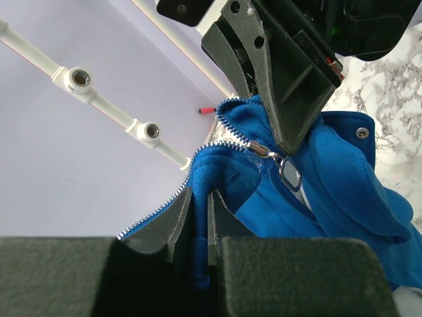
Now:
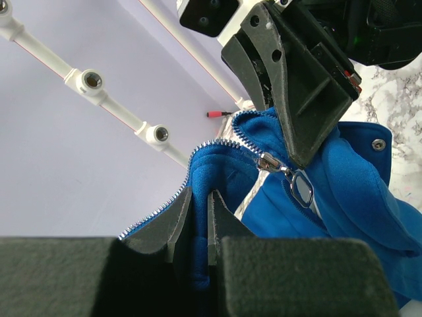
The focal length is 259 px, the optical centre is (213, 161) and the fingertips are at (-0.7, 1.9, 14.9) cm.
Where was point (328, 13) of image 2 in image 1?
[306, 4]
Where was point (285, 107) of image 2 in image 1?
[270, 94]
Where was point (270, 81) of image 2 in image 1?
[254, 69]
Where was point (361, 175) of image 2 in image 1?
[348, 159]
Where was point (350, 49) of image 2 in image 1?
[328, 39]
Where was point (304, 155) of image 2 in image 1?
[292, 142]
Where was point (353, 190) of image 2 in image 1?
[340, 175]
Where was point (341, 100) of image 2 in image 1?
[324, 87]
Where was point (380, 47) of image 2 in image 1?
[357, 37]
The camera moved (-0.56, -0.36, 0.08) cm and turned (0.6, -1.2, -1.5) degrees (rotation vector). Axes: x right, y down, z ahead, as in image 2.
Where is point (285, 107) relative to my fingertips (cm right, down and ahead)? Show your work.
Same point in image 1: (270, 94)
Lens distortion: small
Corrected for the turn = (270, 94) rotated by (-0.6, 1.2, 1.5) degrees = (277, 98)
Disparity in y = 98 - 107 = -9 px, too small to triangulate
Depth ≈ 16.6 cm
Right of the camera = (x - centre x) * depth / focal length = (285 - 213) * 16.6 / 259 = 4.6 cm
Down from the camera = (y - centre y) * depth / focal length = (107 - 161) * 16.6 / 259 = -3.5 cm
From the fingertips = (right, down, depth) - fingertips = (4.6, -3.5, 16.6) - (-0.7, 1.9, 14.9) = (5.3, -5.4, 1.7) cm
Is that point where the fingertips would close? no
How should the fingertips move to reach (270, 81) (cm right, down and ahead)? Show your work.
Same point in image 1: (254, 69)
Lens distortion: small
Corrected for the turn = (254, 69) rotated by (-0.6, 1.2, 1.5) degrees = (262, 73)
Disparity in x = 262 - 270 = -8 px, too small to triangulate
Depth ≈ 18.1 cm
Right of the camera = (x - centre x) * depth / focal length = (270 - 213) * 18.1 / 259 = 4.0 cm
Down from the camera = (y - centre y) * depth / focal length = (81 - 161) * 18.1 / 259 = -5.6 cm
From the fingertips = (right, down, depth) - fingertips = (4.0, -5.6, 18.1) - (-0.7, 1.9, 14.9) = (4.7, -7.5, 3.2) cm
Is that point where the fingertips would close? no
